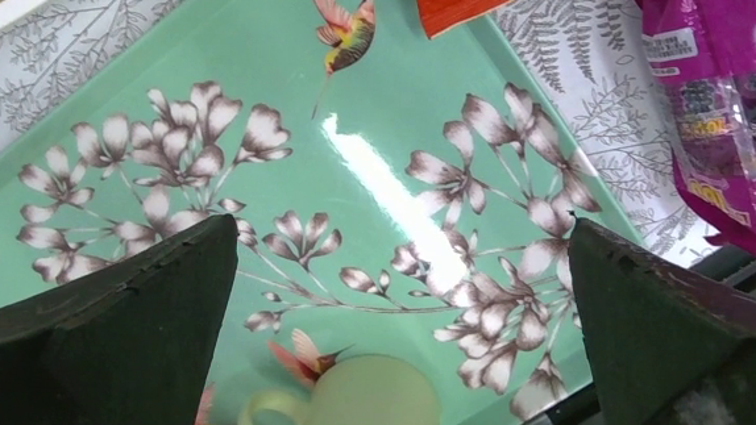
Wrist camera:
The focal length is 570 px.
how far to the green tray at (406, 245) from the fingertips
approximately 7.3 in
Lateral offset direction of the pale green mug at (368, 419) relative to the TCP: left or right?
left
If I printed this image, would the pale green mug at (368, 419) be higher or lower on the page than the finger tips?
lower
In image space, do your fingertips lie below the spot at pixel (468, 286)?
no
